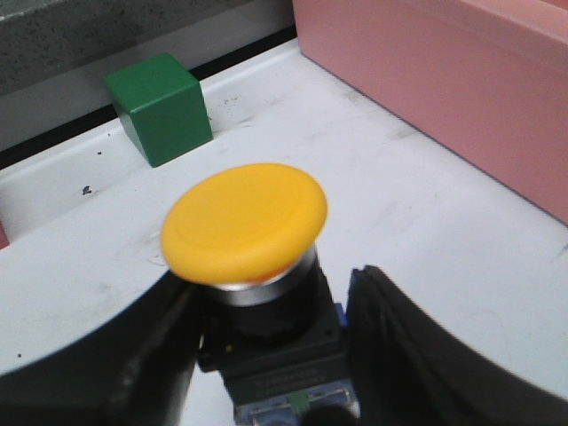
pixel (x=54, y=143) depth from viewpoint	13 in.
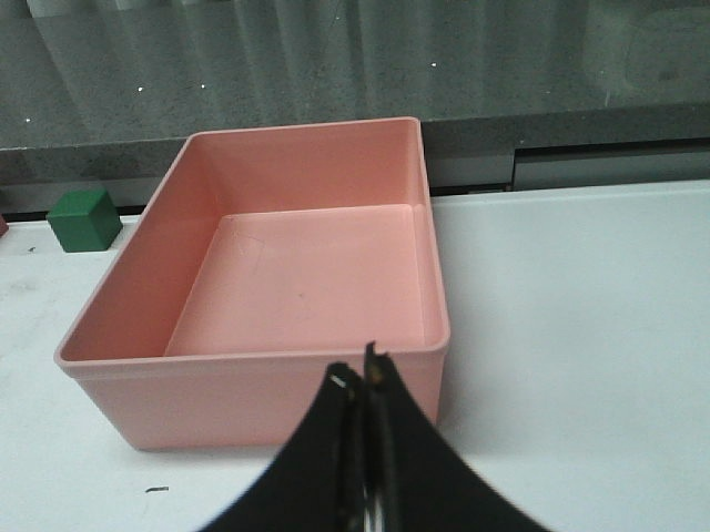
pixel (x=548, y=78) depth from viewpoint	25 in.
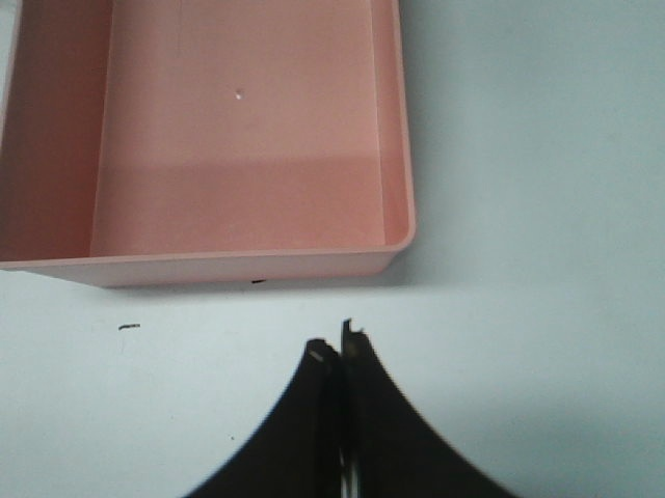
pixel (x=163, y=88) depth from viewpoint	17 in.
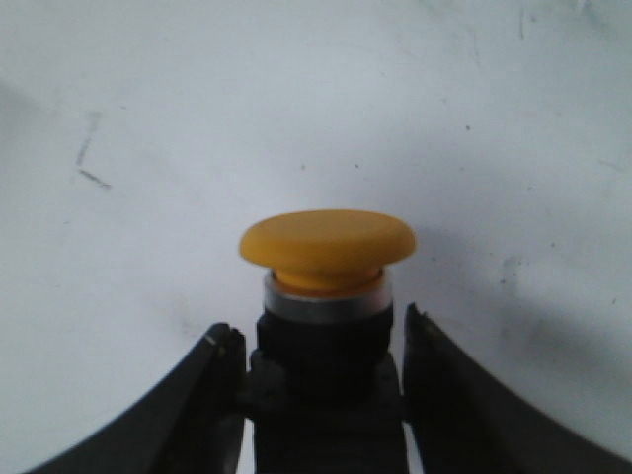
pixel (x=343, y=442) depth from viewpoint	4 in.
